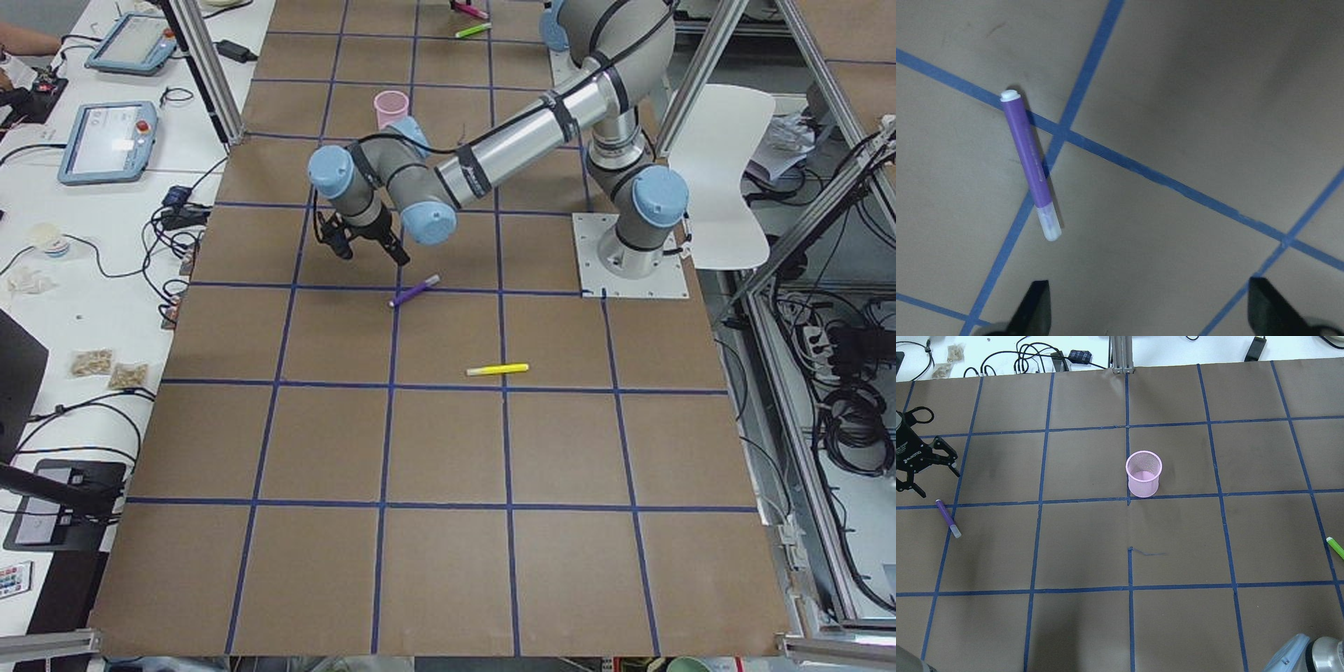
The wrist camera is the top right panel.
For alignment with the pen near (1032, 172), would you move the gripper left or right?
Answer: Left
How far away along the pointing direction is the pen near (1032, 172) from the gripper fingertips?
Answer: 114 mm
